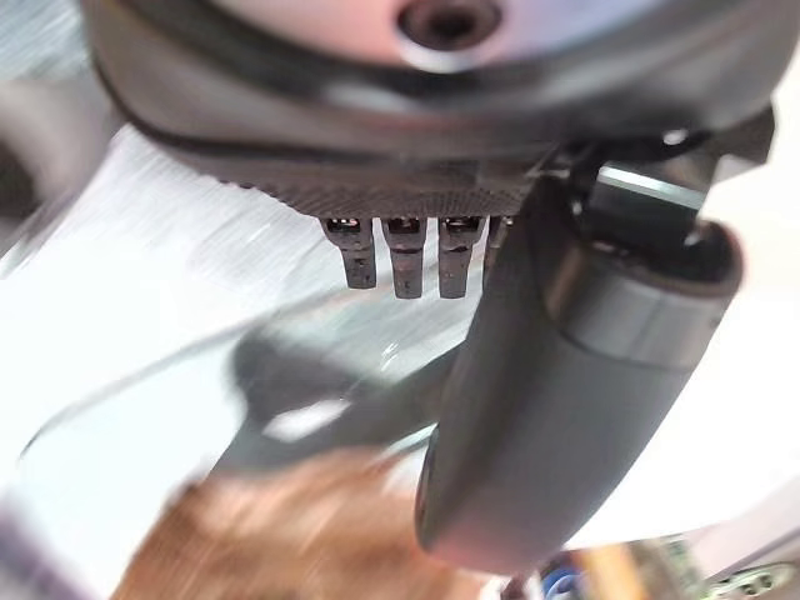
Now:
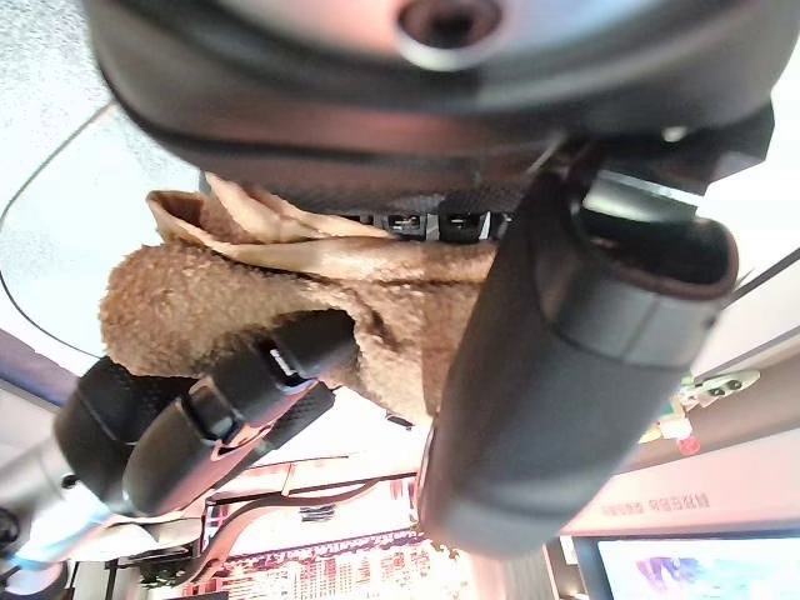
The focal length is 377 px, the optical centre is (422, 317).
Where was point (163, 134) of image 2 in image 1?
on the gripper
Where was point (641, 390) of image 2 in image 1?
on the gripper
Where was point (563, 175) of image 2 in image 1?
on the gripper
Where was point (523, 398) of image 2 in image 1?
on the gripper
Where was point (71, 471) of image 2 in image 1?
out of view
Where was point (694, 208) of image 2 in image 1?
on the gripper
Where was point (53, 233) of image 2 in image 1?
[82, 379]
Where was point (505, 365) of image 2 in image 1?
on the gripper
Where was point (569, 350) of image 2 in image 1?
on the gripper
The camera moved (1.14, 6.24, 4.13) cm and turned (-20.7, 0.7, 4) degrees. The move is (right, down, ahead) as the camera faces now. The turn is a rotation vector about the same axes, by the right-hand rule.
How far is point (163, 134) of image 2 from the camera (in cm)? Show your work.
Match in image 1: it moves with the camera, so can't triangulate
Depth: about 9.9 cm
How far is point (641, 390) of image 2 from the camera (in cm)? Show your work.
Match in image 1: it moves with the camera, so can't triangulate
Depth: about 6.6 cm
